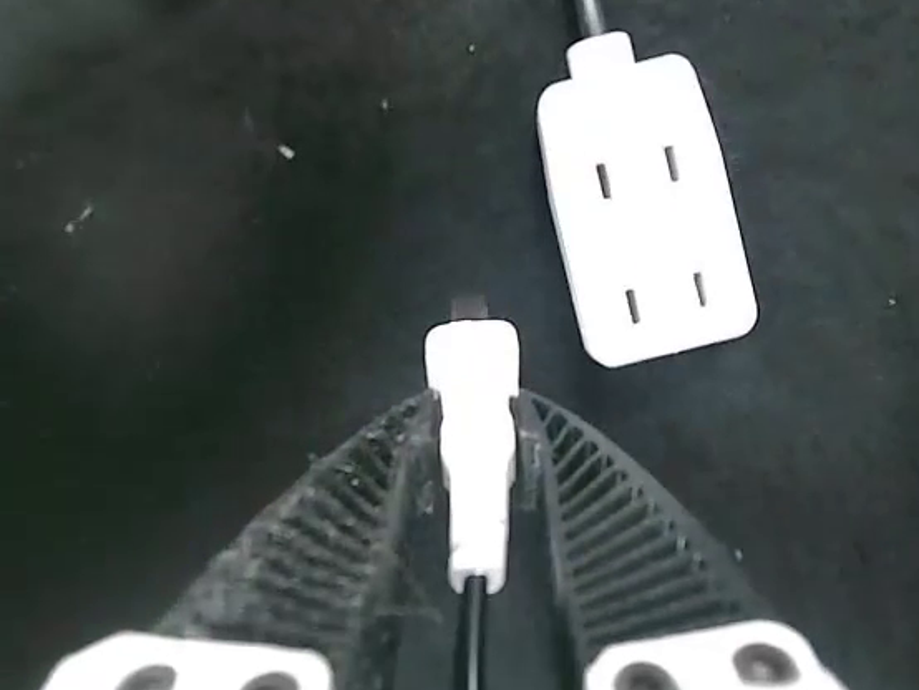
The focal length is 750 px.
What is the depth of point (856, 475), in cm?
15.3
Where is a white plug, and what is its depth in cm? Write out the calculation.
Pixel: (473, 375)
Opposite edges: (471, 320), (471, 574)
Apparent size = 574 − 320 = 254 px
Actual size ≈ 4.0 cm
Distance = focal length × actual size ÷ apparent size = 750 × 4.0 ÷ 254 = 11.8 cm
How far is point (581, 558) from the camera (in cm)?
9.1
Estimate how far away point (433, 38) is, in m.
0.144
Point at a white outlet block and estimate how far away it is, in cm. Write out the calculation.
Pixel: (647, 213)
Opposite edges: (602, 36), (676, 352)
Apparent size = √((676 − 602)² + (352 − 36)²) = 325 px
Actual size ≈ 5.8 cm
Distance = focal length × actual size ÷ apparent size = 750 × 5.8 ÷ 325 = 13.4 cm
